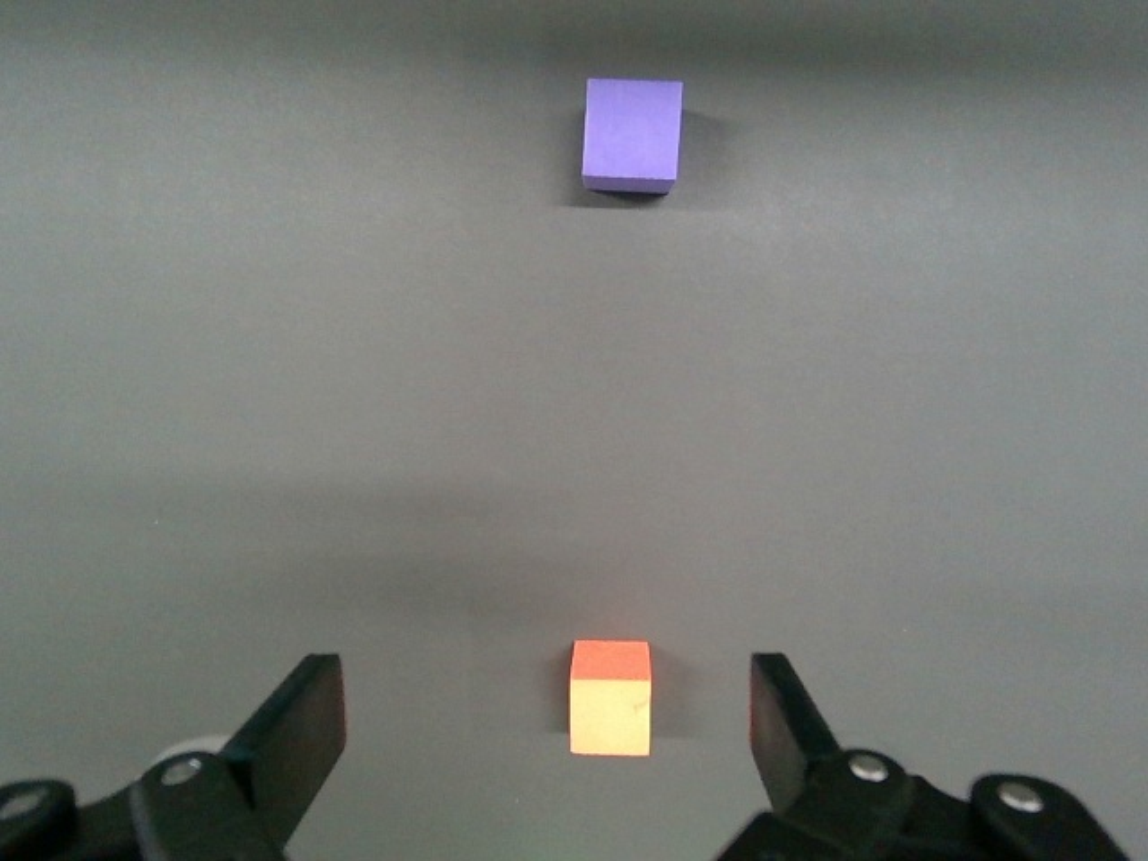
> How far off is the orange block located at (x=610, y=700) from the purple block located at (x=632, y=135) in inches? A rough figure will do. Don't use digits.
fifteen inches
